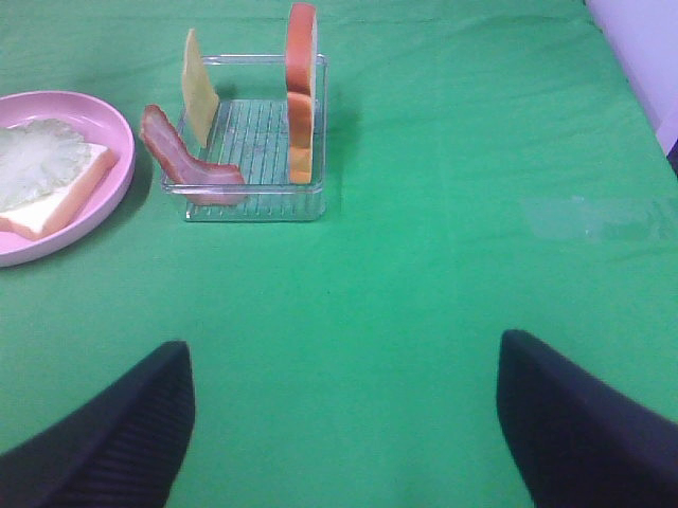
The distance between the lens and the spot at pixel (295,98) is 417 mm.
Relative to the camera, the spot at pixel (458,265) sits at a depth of 433 mm.
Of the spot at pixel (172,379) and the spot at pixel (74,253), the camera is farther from the spot at pixel (74,253).
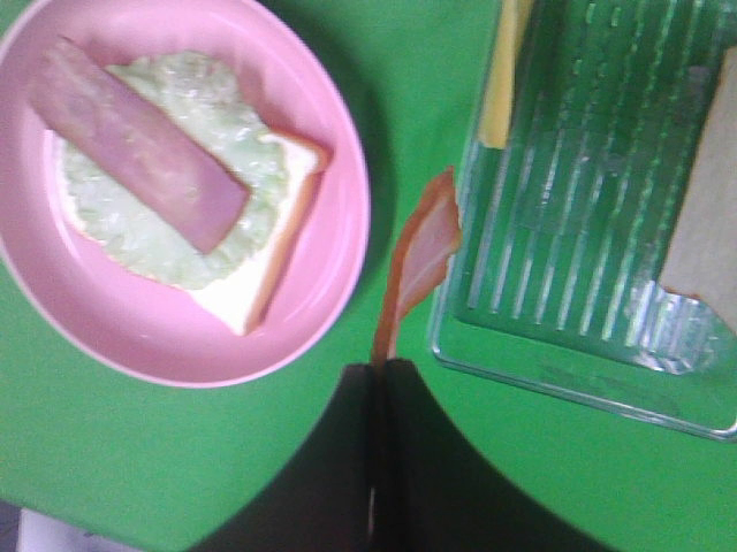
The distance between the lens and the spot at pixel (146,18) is 286 mm.
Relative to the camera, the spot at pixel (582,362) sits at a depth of 292 mm.
